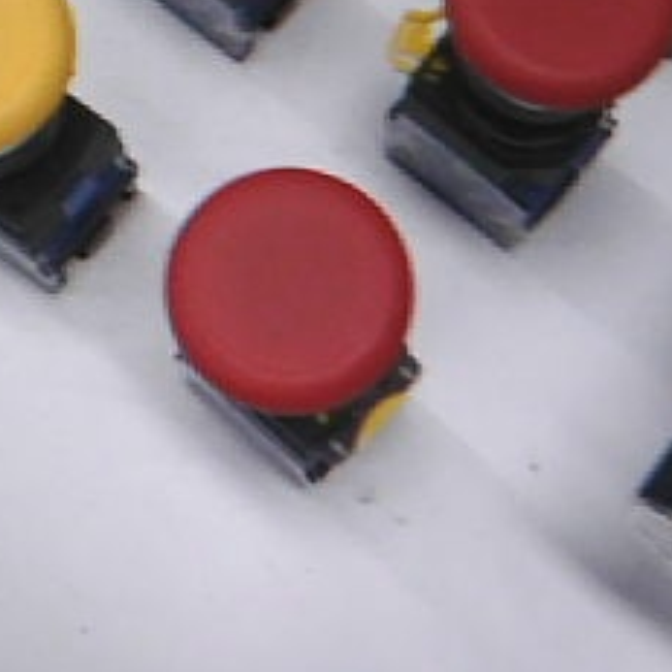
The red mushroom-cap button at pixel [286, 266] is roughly 3.7 cm across.
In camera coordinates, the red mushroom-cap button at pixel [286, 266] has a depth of 21.7 cm.
